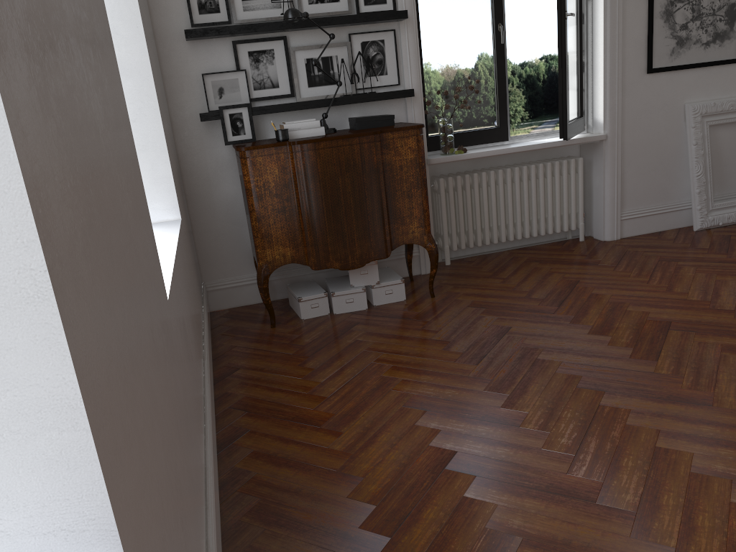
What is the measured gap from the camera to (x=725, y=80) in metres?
5.37

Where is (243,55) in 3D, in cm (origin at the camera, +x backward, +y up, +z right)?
(-436, 160, -85)

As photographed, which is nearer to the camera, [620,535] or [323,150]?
[620,535]

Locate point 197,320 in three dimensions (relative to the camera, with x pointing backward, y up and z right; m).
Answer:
(-3.37, -0.16, -0.90)

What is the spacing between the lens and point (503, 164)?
549cm

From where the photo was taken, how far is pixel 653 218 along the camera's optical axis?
555 cm

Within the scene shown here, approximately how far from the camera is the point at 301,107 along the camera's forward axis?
4.41 metres

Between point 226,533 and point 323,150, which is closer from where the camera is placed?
point 226,533

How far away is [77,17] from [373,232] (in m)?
3.00

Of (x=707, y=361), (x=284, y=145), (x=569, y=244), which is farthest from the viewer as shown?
(x=569, y=244)

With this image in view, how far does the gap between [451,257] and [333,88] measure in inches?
71.5

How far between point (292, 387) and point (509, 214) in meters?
2.77

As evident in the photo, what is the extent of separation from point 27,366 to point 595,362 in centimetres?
297

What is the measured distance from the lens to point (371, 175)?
162 inches

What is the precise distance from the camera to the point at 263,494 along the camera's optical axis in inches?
98.0

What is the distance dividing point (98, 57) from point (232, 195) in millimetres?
3144

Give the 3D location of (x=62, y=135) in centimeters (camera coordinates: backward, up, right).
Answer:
(-97, 23, -46)

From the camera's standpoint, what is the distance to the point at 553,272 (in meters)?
4.81

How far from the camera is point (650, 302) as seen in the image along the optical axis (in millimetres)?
3989

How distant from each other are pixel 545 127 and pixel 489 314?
5.40 metres

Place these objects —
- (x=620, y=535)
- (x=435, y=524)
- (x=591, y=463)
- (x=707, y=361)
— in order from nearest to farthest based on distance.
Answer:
(x=620, y=535), (x=435, y=524), (x=591, y=463), (x=707, y=361)

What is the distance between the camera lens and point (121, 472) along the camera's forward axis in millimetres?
953

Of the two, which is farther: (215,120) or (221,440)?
(215,120)
